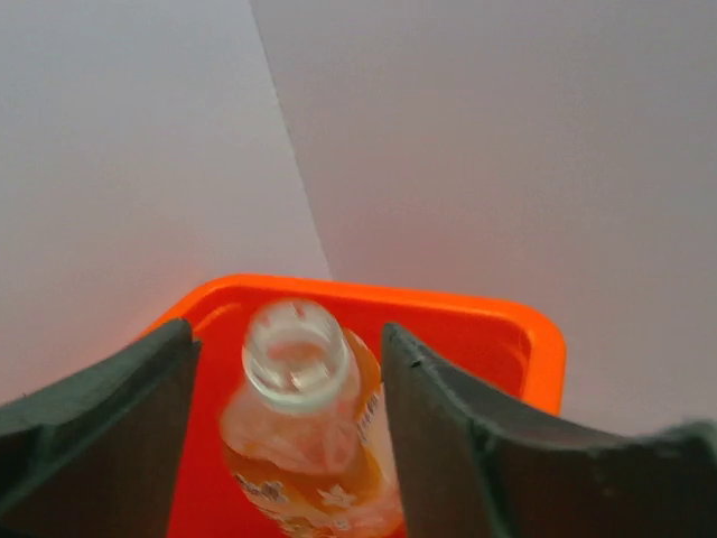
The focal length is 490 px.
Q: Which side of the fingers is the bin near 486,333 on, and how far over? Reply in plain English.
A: To line the gripper up with the bin near 486,333, it needs to move 0.127 meters to the right.
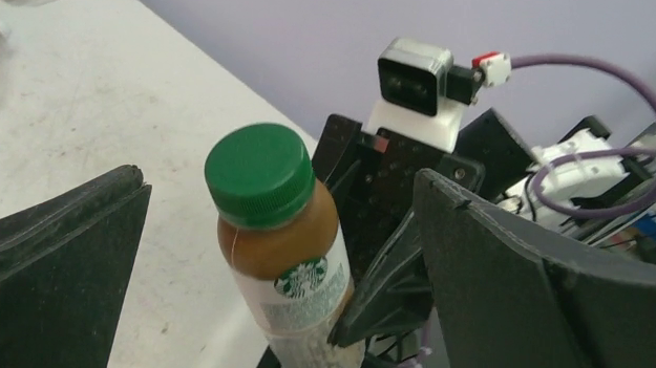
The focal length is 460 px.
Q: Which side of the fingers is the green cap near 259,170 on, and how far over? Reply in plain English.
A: To line the gripper up with the green cap near 259,170, it needs to move 0.007 meters to the left.
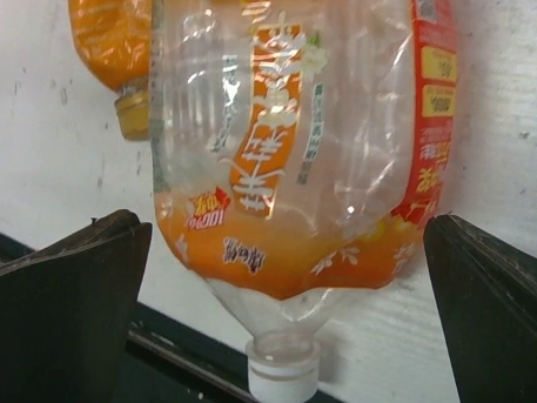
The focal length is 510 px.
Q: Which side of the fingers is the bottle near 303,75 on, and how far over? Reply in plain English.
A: To line the gripper up with the bottle near 303,75, it needs to move 0.006 meters to the right.
